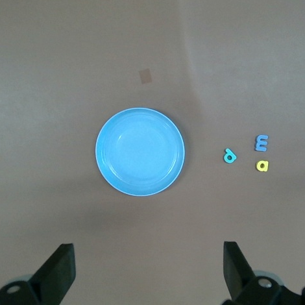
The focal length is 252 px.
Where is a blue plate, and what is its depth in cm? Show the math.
Pixel: (139, 152)
Edge pixels: (95, 152), (185, 152)
Apparent span = 185 - 95 = 90 px
Actual span ≈ 19.7 cm
Distance from the camera = focal length * actual span / apparent span = 252 * 19.7 / 90 = 55.2 cm
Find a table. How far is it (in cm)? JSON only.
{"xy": [34, 58], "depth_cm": 55.7}
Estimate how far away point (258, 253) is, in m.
0.605
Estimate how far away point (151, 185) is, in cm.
57.7
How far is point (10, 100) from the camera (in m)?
0.570
